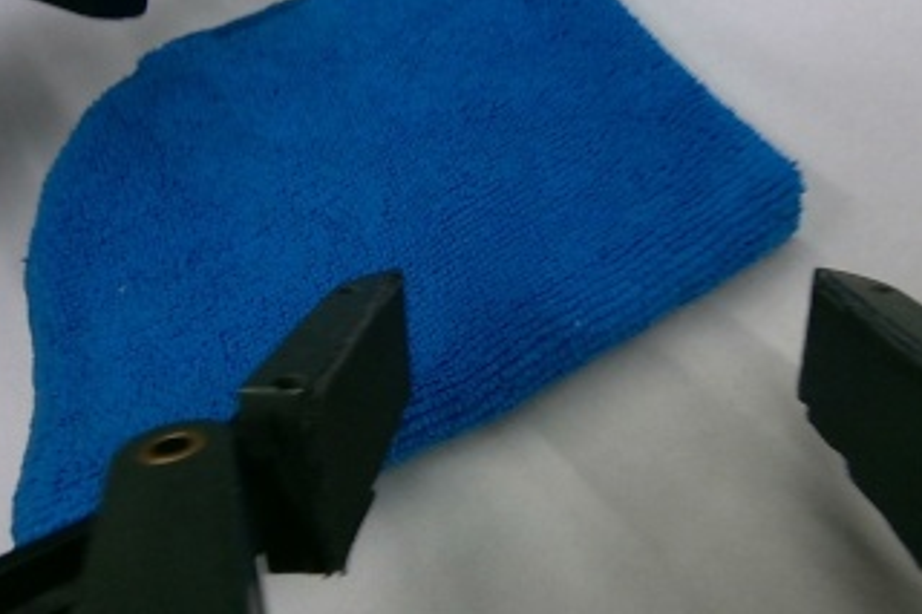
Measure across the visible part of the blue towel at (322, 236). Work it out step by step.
True size ≈ 15.6 cm
Endpoints: (35, 378), (673, 63)
Apparent size = √((673 − 35)² + (378 − 63)²) = 712 px
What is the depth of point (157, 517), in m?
0.053
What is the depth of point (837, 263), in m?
0.128
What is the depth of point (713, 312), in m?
0.129
